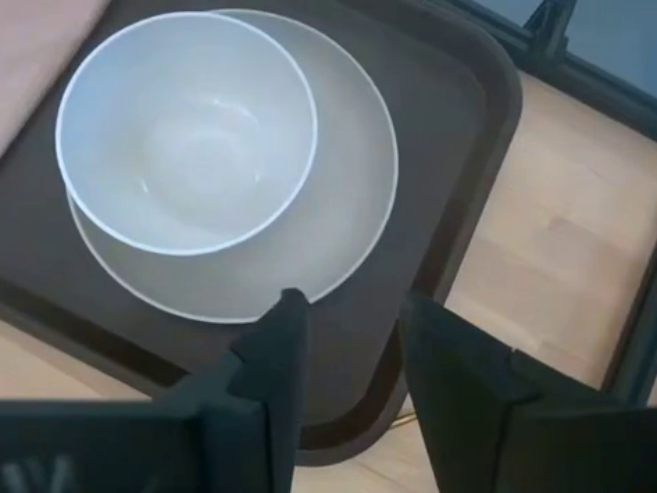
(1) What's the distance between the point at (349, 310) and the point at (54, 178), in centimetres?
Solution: Just about 24 cm.
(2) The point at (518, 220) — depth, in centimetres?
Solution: Roughly 35 cm from the viewpoint.
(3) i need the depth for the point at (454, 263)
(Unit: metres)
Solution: I'd say 0.32 m.
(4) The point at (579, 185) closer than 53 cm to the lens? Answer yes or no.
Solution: Yes
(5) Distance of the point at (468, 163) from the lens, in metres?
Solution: Roughly 0.35 m.
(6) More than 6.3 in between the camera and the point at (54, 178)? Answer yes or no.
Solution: Yes
